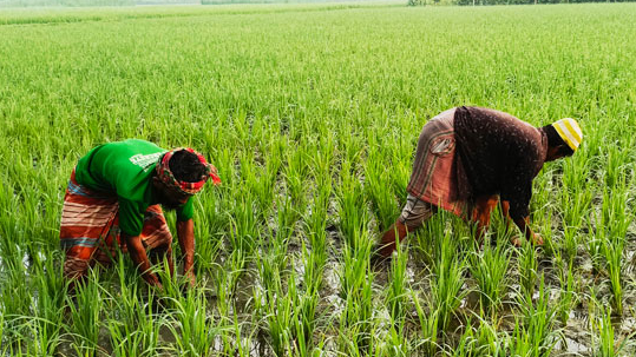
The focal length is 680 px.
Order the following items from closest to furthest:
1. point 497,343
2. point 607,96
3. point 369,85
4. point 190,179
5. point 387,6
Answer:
point 497,343 → point 190,179 → point 607,96 → point 369,85 → point 387,6

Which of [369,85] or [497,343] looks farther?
[369,85]

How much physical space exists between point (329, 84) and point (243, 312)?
16.5ft

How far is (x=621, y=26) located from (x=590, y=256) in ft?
46.1

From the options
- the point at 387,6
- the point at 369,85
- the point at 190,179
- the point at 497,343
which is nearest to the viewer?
the point at 497,343

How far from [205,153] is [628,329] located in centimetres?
329

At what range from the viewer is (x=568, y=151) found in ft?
9.74

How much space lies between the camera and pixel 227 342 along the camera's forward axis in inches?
91.4

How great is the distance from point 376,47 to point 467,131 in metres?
9.16

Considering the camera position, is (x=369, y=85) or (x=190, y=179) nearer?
(x=190, y=179)

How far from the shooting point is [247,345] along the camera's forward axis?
244cm

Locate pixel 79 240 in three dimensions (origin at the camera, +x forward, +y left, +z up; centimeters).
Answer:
(288, 97, -26)

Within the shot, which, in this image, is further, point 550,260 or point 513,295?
point 550,260

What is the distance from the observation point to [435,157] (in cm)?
303

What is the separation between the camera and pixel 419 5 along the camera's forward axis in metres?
42.8

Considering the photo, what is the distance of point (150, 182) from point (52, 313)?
579mm

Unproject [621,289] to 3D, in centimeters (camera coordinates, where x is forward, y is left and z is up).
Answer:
(265, -123, -45)

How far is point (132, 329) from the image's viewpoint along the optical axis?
2.53 metres

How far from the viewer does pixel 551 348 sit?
2.24 m

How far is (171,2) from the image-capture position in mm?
75205

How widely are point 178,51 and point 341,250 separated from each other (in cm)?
933

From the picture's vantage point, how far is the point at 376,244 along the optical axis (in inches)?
134

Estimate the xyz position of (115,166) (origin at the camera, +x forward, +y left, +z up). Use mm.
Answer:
(2702, 773, 44)
